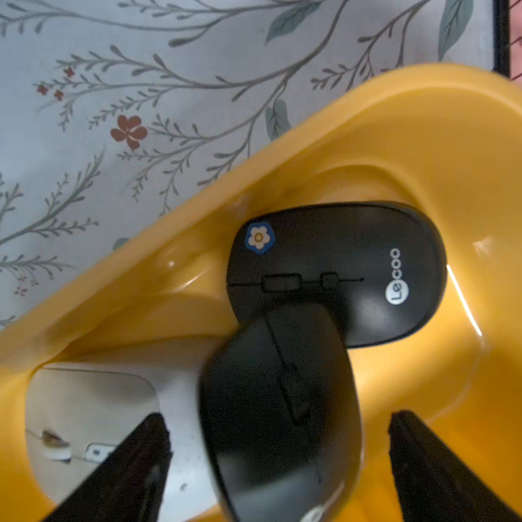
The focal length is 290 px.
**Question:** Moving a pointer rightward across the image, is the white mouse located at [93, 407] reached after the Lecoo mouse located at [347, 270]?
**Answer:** no

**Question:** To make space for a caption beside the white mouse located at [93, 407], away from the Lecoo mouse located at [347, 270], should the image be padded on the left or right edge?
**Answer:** left

